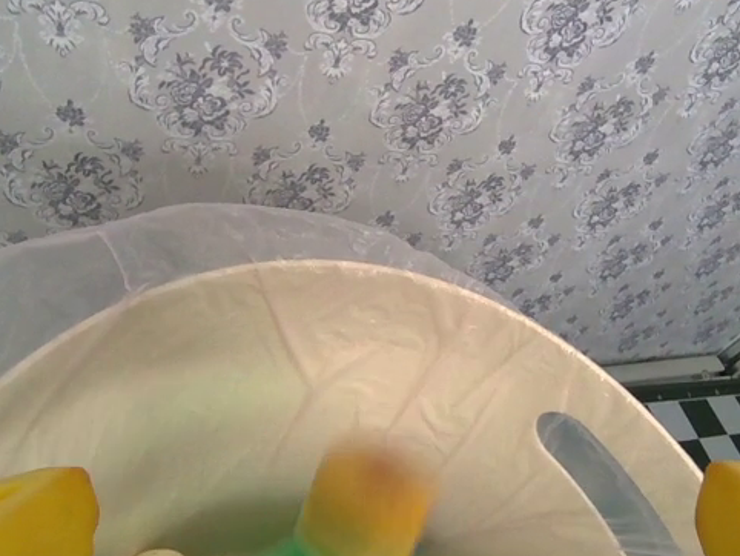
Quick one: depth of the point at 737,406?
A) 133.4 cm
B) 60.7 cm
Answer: B
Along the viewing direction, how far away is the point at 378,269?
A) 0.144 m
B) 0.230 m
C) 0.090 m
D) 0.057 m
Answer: B
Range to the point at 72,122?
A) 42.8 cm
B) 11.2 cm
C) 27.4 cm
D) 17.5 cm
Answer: C
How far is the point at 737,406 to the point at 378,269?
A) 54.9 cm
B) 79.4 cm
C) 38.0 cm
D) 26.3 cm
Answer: A
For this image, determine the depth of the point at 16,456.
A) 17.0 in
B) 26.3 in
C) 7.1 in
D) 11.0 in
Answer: C
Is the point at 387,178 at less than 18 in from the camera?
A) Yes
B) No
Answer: A
